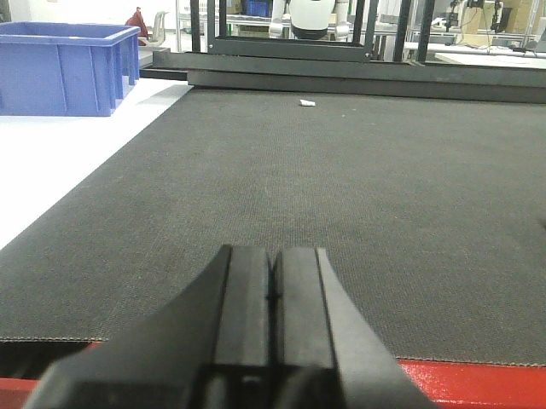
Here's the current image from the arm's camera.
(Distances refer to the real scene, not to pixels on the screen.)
The estimated distance from pixel column 401, row 103 to pixel column 226, row 146 is 52 centimeters.
Measured from the camera, pixel column 150, row 116 is 93 centimeters away.
By my estimate, pixel column 401, row 103 is 99 centimeters from the camera.
In the real scene, pixel column 166, row 78 and pixel column 150, row 116 are separated by 44 centimeters, point to point.
Of pixel column 414, row 354 and pixel column 166, row 78, the one farther from the camera is pixel column 166, row 78.
distance from pixel column 450, row 225 to pixel column 414, row 354 is roughly 20 centimeters
